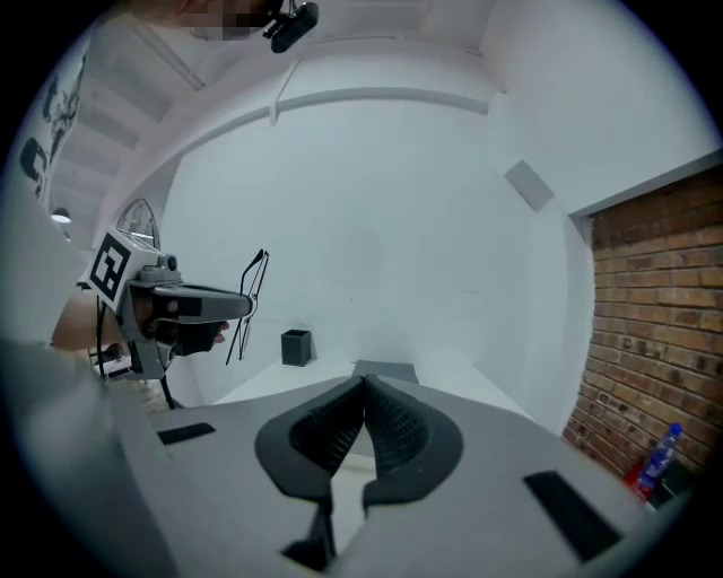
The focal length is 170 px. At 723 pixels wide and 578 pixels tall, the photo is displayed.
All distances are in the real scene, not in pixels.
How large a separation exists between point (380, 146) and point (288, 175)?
0.48 m

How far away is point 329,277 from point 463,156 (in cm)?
87.6

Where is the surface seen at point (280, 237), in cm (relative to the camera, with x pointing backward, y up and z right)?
(-73.0, 23.9, -37.8)

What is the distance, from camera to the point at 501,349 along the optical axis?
23.85 inches

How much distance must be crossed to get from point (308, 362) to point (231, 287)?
1.878 ft

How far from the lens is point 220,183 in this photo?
31.16 inches

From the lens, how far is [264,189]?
2.449ft

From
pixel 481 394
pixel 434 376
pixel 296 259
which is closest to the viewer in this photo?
pixel 481 394

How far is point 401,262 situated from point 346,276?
9.06 inches

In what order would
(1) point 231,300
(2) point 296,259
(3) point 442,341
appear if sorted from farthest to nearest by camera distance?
(2) point 296,259 > (3) point 442,341 > (1) point 231,300

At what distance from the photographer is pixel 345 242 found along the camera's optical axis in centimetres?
69.4

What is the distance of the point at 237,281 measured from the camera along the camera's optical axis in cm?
76.0

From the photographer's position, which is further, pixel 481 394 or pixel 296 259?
pixel 296 259

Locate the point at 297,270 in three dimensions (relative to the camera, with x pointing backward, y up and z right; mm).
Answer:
(-718, 82, -283)

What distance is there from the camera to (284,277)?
2.383 ft

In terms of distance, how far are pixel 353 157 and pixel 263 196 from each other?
1.609 ft

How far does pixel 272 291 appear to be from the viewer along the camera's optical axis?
73.4 centimetres

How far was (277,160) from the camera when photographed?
0.74 metres

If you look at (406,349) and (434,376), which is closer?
(434,376)

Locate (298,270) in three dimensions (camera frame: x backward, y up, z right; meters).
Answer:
(-0.717, 0.082, -0.278)

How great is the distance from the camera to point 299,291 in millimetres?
716

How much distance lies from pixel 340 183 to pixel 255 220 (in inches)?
18.21

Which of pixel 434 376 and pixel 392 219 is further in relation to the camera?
pixel 392 219
